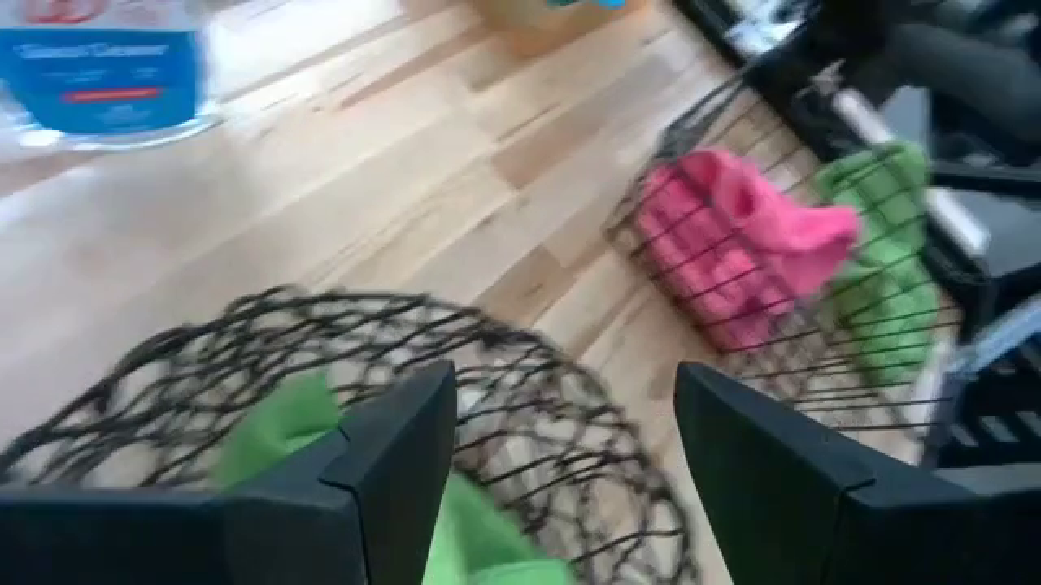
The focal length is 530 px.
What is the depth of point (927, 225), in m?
0.657
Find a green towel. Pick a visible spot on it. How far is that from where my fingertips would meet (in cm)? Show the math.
Where the fingertips would meet: pixel (572, 389), depth ≈ 11.0 cm
Green towel: pixel (884, 290), depth ≈ 53.5 cm
Forward = object depth − fingertip depth = 53.5 − 11.0 = 42.5 cm
Right of the fingertips ≈ 35.9 cm
Down from the fingertips ≈ -2.6 cm
Distance = √(forward² + right² + down²) = √(42.5² + 35.9² + (-2.6)²) = 55.7 cm
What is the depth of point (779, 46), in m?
0.613
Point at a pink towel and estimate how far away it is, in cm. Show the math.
Pixel: (713, 202)
Edge pixels: (673, 164), (804, 295)
Size in the image = √((804 − 673)² + (295 − 164)²) = 185 px
Physical size ≈ 15.2 cm
Depth = focal length × physical size / size in the image = 530 × 15.2 / 185 = 43.5 cm
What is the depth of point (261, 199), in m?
0.359
